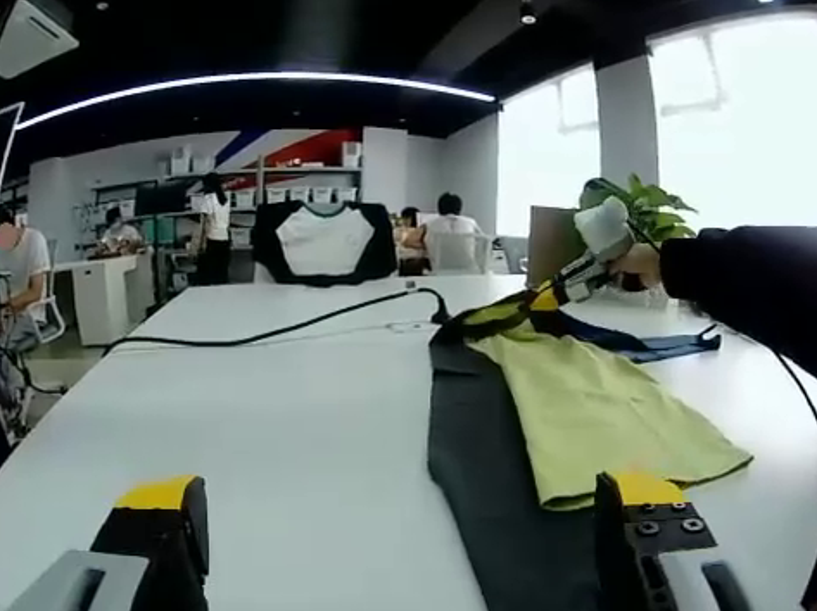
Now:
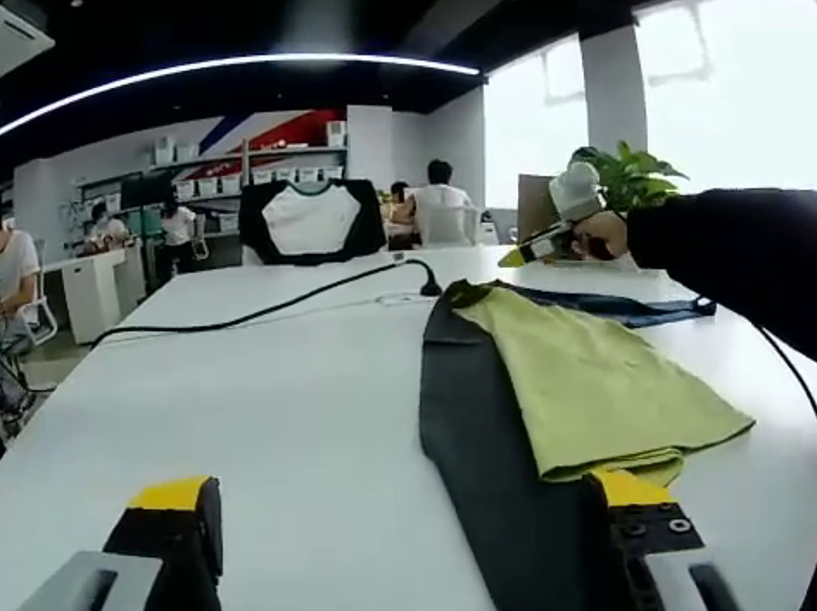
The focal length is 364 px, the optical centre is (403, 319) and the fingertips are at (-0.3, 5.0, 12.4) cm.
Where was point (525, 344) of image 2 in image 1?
[533, 376]
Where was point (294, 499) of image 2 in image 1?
[299, 517]
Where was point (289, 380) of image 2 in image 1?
[299, 402]
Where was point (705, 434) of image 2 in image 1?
[704, 468]
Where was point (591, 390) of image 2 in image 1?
[595, 423]
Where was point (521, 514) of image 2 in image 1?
[524, 537]
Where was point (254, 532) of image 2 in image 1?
[255, 546]
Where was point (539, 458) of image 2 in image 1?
[541, 487]
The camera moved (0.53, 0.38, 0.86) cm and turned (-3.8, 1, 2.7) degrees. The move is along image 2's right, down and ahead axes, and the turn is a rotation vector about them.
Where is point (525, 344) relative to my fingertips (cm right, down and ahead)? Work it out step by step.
In image 1: (533, 376)
Lens distortion: small
Without the rotation = (533, 376) rotated by (3.8, -1, -2.7) degrees = (527, 345)
Disparity in x = 527 - 525 = 2 px, too small to triangulate
Depth by eye ≈ 35.2 cm
Right of the camera ≈ 12.3 cm
Down from the camera ≈ 2.6 cm
From the fingertips = (right, down, depth) - fingertips = (12.3, 2.6, 35.2) - (-0.3, 5.0, 12.4) = (12.6, -2.4, 22.8) cm
Between the fingers? no
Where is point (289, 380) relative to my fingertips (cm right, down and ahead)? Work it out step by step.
In image 1: (299, 402)
Lens distortion: small
Without the rotation = (299, 402) rotated by (3.8, -1, -2.7) degrees = (297, 382)
Disparity in x = 297 - 289 = 8 px, too small to triangulate
Depth by eye ≈ 31.2 cm
Right of the camera ≈ -10.2 cm
Down from the camera ≈ 5.5 cm
From the fingertips = (right, down, depth) - fingertips = (-10.2, 5.5, 31.2) - (-0.3, 5.0, 12.4) = (-9.9, 0.5, 18.8) cm
Between the fingers? no
